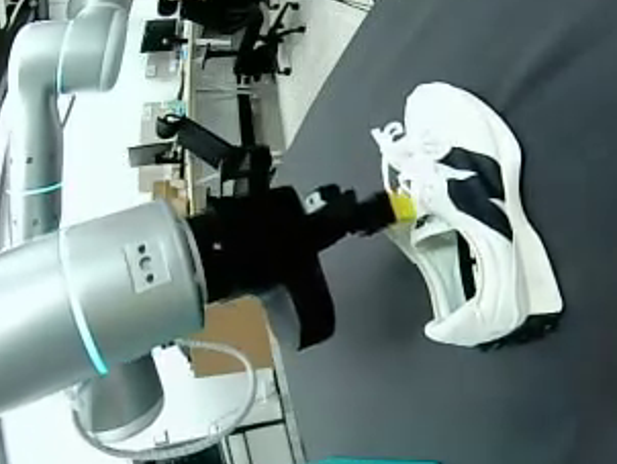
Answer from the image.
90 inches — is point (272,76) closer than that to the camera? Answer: nope
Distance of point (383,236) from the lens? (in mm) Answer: Depth: 620 millimetres.
